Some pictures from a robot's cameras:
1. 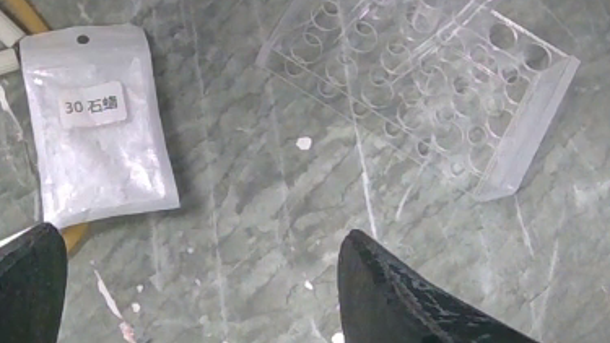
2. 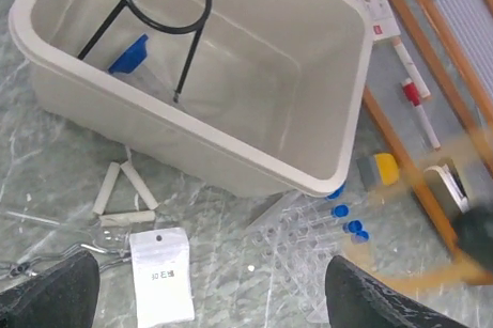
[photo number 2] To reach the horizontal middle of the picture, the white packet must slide right.
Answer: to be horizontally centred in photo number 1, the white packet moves right.
